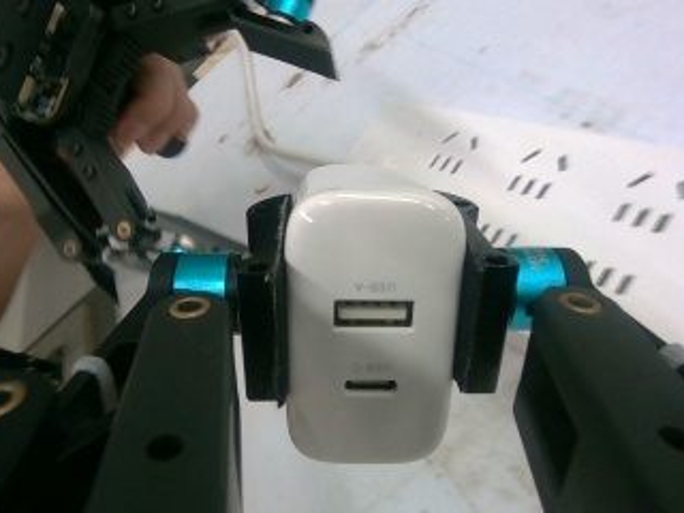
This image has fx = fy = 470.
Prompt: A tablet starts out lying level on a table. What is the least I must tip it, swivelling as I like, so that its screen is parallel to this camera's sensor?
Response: 43 deg.

